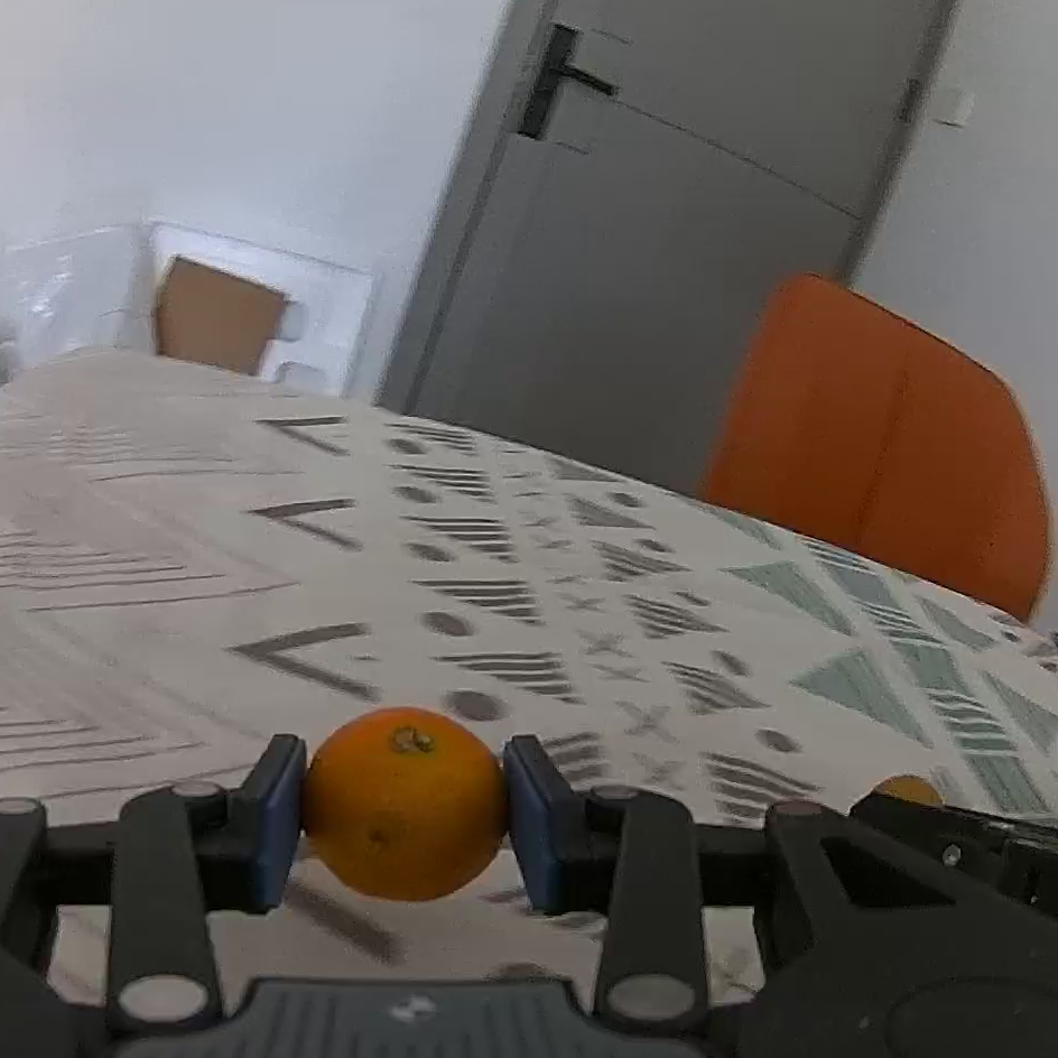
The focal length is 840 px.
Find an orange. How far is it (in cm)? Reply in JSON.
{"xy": [402, 801], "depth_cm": 12.8}
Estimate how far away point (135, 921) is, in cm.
7.1
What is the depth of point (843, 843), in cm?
8.5
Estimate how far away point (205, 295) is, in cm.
151.5
